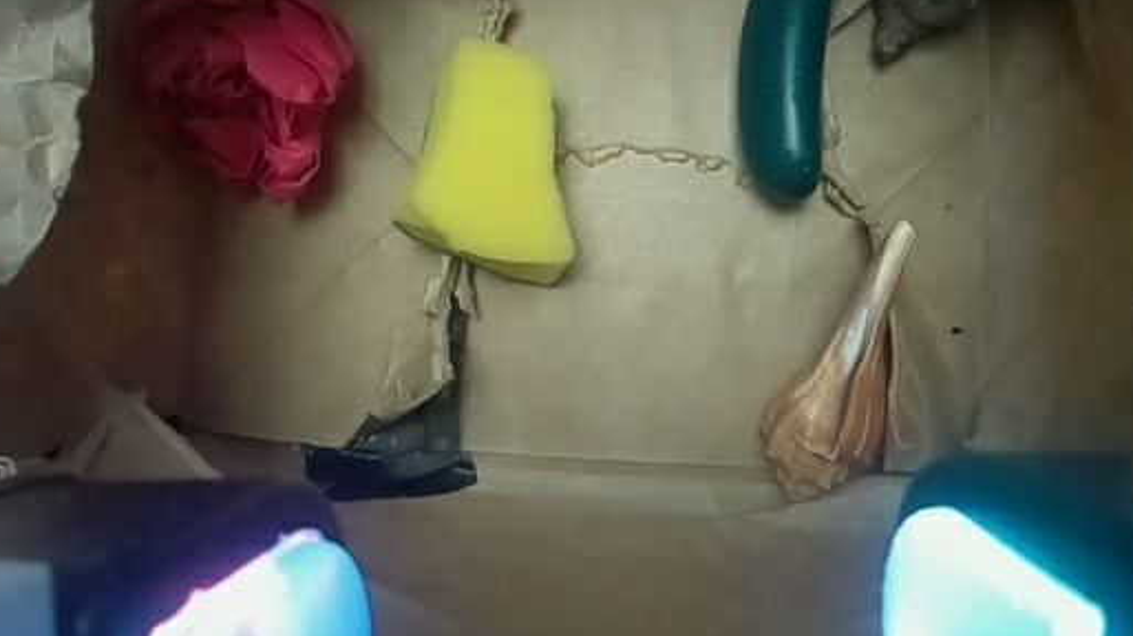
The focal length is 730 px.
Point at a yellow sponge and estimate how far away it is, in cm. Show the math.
Location: (486, 199)
Edges: (477, 261), (539, 63)
Apparent size = √((539 − 477)² + (261 − 63)²) = 207 px
Physical size ≈ 5.4 cm
Distance from the camera = focal length × physical size ÷ apparent size = 730 × 5.4 ÷ 207 = 19.0 cm
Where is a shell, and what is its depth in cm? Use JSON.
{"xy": [824, 422], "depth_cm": 19.7}
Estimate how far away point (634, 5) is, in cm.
22.2
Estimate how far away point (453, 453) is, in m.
0.220
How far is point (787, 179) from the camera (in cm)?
20.2
